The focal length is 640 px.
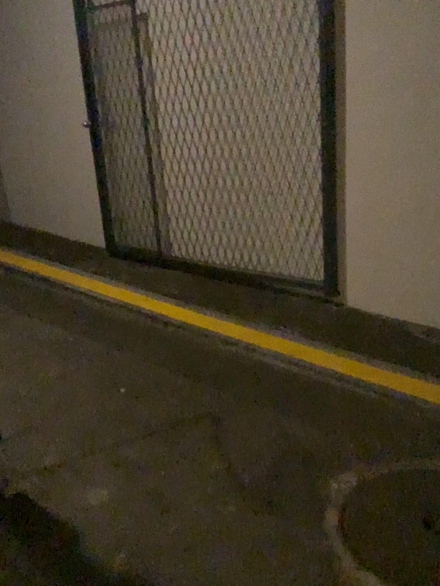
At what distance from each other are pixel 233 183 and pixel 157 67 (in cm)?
106

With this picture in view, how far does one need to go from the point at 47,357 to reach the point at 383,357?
189 cm

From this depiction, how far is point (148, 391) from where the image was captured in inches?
128

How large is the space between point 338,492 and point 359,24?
2435mm

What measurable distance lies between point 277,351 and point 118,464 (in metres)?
1.20

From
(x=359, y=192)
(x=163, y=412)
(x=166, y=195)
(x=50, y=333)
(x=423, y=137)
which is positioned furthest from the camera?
(x=166, y=195)

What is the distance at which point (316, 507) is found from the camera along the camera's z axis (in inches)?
89.5

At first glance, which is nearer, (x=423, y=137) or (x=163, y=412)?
(x=163, y=412)

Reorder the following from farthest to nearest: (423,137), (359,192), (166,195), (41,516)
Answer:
(166,195) > (359,192) > (423,137) > (41,516)

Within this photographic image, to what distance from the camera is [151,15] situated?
4.57 meters

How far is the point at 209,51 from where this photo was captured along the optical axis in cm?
426

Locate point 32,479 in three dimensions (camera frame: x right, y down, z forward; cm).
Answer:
(-74, 74, 258)

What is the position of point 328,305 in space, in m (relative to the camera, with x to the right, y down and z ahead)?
(0.68, 0.08, 3.98)

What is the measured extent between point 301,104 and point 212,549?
2659 mm

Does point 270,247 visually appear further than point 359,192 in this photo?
Yes

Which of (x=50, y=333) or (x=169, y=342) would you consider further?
(x=50, y=333)

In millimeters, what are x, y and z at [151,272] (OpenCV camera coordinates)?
(-530, -162, 5010)

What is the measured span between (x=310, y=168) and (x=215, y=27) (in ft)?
3.77

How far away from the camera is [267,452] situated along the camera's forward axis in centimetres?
264

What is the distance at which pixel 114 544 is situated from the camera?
2178mm

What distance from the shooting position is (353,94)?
355cm

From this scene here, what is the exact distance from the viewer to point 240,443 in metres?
2.73

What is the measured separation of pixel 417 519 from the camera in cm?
217
